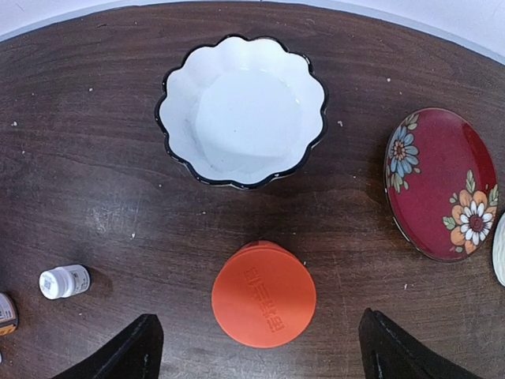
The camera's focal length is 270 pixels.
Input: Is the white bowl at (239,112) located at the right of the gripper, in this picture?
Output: No
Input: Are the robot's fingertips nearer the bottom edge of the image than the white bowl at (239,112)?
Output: Yes
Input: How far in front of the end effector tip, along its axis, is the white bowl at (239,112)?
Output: About 187 millimeters
